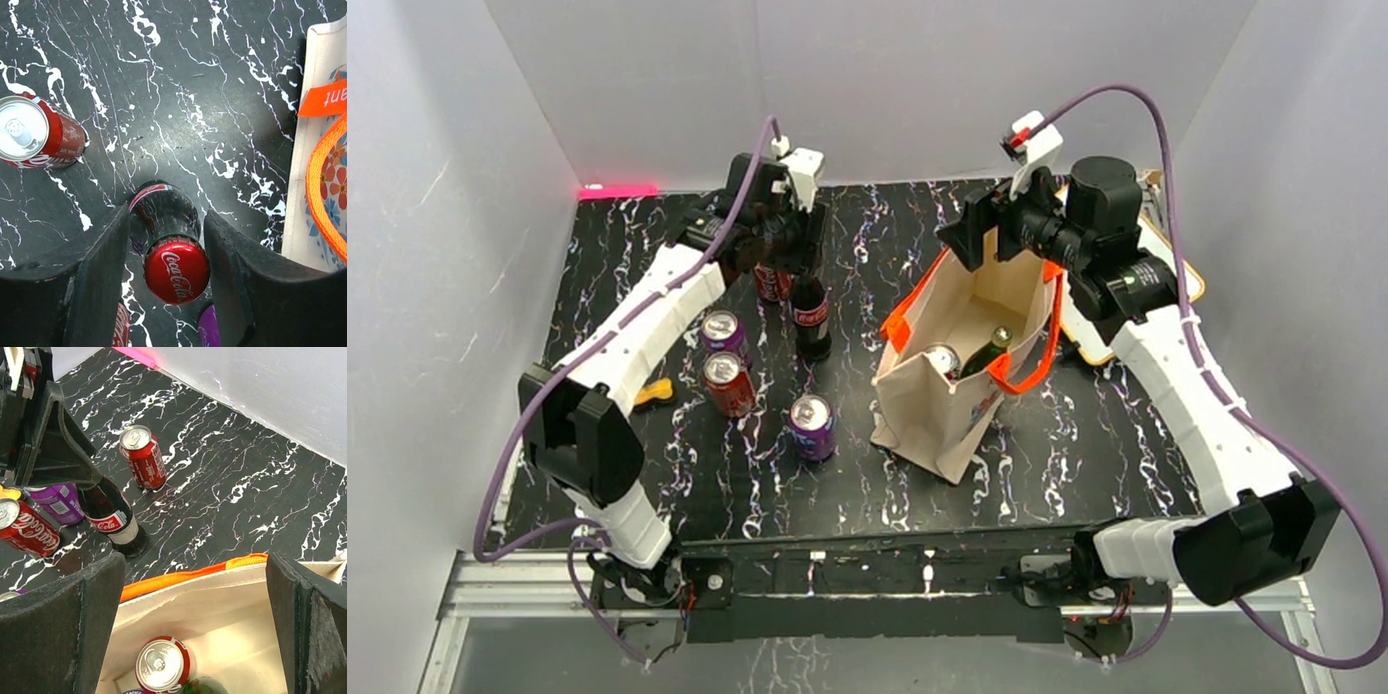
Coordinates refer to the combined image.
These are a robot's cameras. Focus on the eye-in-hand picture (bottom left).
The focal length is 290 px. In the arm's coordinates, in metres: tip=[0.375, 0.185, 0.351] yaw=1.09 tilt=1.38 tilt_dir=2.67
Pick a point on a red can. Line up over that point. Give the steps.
Red can: at (163, 665)
Going straight down, the gripper lands at: (214, 639)
Gap right in the picture ≈ -0.055 m
Gap up in the picture ≈ -0.040 m
Picture right, in the arm's axes = (cos(yaw), sin(yaw)) = (cos(1.09), sin(1.09)) = (0.462, 0.887)
Picture up, in the arm's axes = (-sin(yaw), cos(yaw)) = (-0.887, 0.462)
Move = gap right * picture right + gap up * picture up = -0.055 * (0.462, 0.887) + (-0.040) * (-0.887, 0.462) = (0.010, -0.067) m
Target = tip + move = (0.375, 0.185) + (0.010, -0.067) = (0.385, 0.118) m
Distance to move = sqrt(0.010^2 + (-0.067)^2) = 0.068 m
Already lined up (within 0.02 m)? 0.068 >= 0.02, so no
